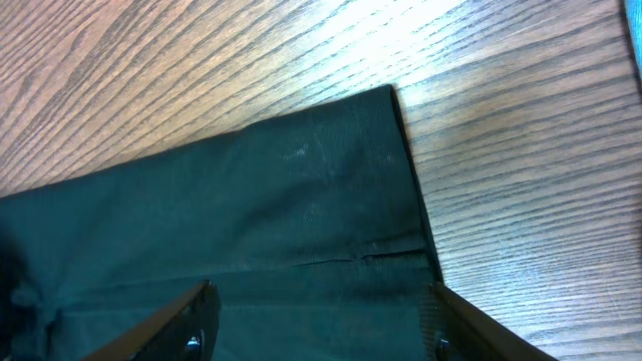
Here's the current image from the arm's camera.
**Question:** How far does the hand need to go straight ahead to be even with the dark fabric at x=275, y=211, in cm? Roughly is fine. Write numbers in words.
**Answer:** Twelve centimetres

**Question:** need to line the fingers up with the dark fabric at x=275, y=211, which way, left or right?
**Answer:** Left

